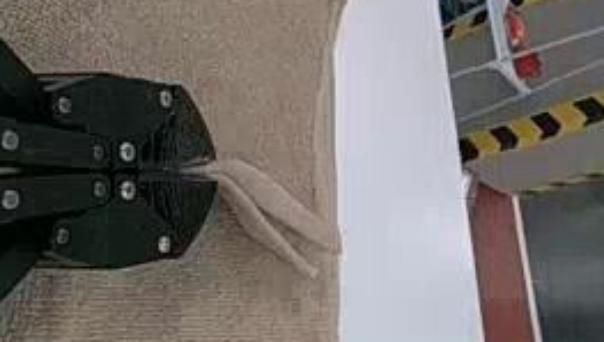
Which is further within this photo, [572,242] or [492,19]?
[572,242]

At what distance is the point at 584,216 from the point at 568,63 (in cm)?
283.2

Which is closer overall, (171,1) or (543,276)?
(171,1)

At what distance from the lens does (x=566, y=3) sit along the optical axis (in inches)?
79.30

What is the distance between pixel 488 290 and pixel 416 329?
88.31 inches

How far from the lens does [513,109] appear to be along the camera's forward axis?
2.037 meters

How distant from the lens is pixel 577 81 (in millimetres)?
1866

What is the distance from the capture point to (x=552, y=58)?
197.9cm

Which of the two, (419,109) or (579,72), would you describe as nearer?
(419,109)

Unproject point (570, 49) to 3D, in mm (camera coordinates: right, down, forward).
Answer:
(1125, -513, 1939)

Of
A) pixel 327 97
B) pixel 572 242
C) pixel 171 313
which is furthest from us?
pixel 572 242

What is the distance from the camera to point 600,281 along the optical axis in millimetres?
3999

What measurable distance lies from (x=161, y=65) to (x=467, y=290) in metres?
0.305

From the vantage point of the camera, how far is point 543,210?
131.95 inches

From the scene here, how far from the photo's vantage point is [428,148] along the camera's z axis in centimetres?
42.7

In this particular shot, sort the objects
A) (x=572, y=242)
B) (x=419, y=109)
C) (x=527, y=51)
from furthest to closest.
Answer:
1. (x=572, y=242)
2. (x=527, y=51)
3. (x=419, y=109)

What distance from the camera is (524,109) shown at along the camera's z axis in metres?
2.004

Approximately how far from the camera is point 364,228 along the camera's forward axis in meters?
0.329

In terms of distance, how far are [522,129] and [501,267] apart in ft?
2.911

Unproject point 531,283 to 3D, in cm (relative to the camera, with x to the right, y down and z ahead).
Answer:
(137.3, 67.8, 281.5)

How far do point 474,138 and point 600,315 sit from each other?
2671 mm

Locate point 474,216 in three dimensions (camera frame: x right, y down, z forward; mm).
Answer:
(886, 237, 2466)

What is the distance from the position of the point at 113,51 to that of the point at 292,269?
0.133m
